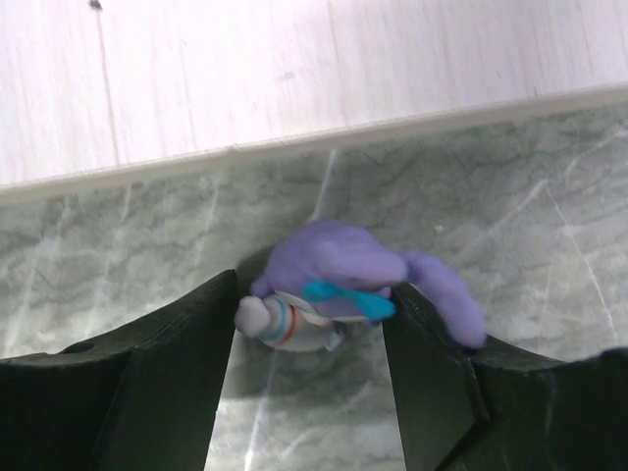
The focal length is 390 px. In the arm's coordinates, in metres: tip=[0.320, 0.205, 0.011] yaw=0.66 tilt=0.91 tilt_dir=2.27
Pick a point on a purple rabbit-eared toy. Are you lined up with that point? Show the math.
Purple rabbit-eared toy: at (335, 252)
Spot straight below the gripper: (307, 281)
Offset right in the image ≈ 0.012 m
Offset up in the image ≈ 0.012 m
Image right, in the arm's axes = (cos(yaw), sin(yaw)) = (cos(0.66), sin(0.66)) = (0.790, 0.613)
Image up, in the arm's axes = (-sin(yaw), cos(yaw)) = (-0.613, 0.790)
Move = offset right × image right + offset up × image up = 0.012 × (0.790, 0.613) + 0.012 × (-0.613, 0.790) = (0.002, 0.017) m
New position = tip + move = (0.320, 0.205) + (0.002, 0.017) = (0.322, 0.222) m
Length of the move = √(0.002² + 0.017²) = 0.017 m
Lined up (within 0.02 m)? 0.017 < 0.02, so yes
